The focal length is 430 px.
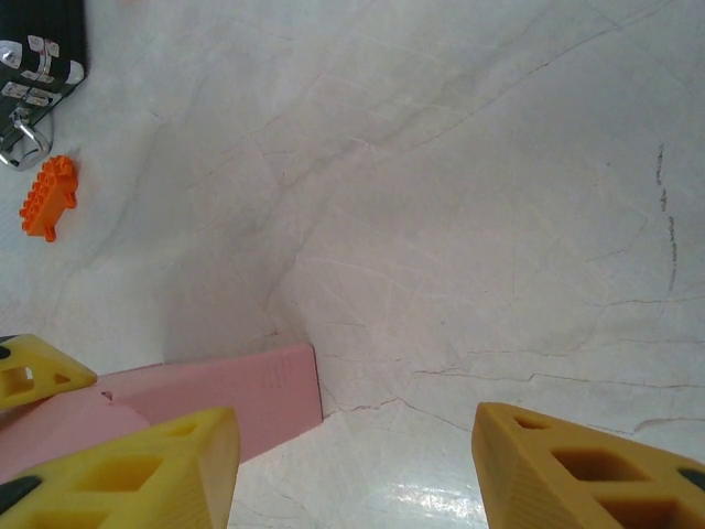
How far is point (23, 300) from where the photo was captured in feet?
1.714

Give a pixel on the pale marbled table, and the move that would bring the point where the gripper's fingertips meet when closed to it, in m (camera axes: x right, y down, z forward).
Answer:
[463, 220], offset (0.045, -0.053, 0.083)

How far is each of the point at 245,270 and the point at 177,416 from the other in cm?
11.0

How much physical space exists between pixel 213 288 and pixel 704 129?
0.831ft

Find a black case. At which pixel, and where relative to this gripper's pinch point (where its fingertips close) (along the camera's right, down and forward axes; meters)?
(44, 21), offset (-0.262, -0.245, 0.277)

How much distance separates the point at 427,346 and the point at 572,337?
0.057 metres

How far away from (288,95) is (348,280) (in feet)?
0.357

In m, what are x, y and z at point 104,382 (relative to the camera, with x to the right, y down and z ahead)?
(-0.104, 0.050, 0.184)

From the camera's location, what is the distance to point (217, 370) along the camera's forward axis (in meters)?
0.181

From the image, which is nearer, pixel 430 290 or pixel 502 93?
pixel 502 93

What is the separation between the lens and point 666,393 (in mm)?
134

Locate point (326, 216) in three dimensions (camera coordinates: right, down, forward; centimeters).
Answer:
(-1.1, -2.5, 22.1)

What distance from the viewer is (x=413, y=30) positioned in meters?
0.188

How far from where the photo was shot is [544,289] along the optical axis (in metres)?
0.156

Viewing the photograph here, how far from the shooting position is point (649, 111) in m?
0.136

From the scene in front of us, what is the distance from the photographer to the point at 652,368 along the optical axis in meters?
0.136

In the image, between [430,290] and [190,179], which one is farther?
[190,179]

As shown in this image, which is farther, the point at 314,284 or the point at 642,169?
the point at 314,284

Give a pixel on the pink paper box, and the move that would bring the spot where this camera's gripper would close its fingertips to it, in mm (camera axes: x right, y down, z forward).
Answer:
(237, 391), offset (-49, 19, 94)

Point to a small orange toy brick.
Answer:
(50, 196)

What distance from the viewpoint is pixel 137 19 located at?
340 mm
